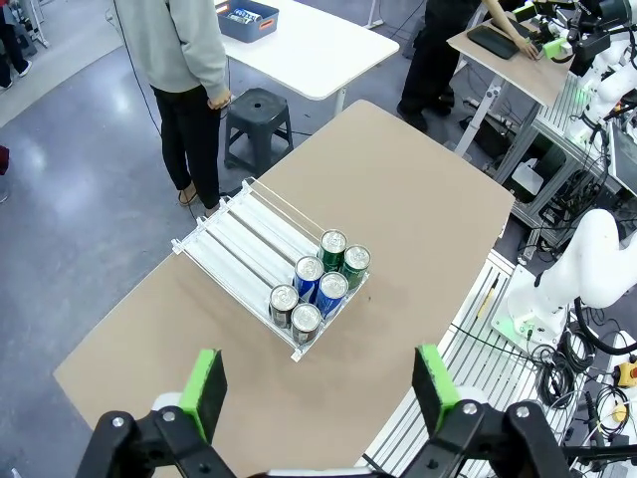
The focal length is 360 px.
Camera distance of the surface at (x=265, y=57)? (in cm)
Close to 121 centimetres.
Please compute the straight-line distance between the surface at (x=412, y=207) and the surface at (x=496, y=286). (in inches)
Straight line: 15 inches.
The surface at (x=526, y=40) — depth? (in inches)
I'd estimate 60 inches.
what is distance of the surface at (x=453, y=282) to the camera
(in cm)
Around 83 centimetres.
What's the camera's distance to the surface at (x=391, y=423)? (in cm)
The surface at (x=391, y=423) sits about 76 centimetres away.
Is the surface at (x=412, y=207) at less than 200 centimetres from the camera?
Yes
